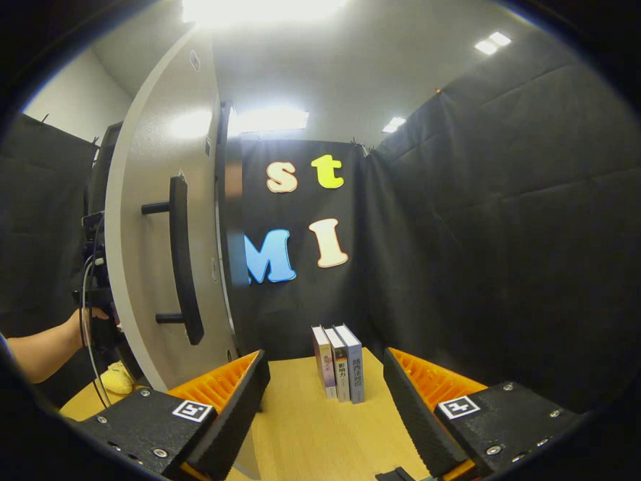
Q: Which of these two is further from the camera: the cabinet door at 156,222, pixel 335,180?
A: Pixel 335,180.
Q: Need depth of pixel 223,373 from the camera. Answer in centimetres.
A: 10.4 cm.
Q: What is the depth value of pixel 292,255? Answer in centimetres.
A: 117.4 cm.
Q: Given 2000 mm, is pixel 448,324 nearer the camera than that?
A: Yes.
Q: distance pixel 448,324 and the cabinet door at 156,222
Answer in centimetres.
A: 91.7 cm.
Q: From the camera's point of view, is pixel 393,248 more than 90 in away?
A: No.
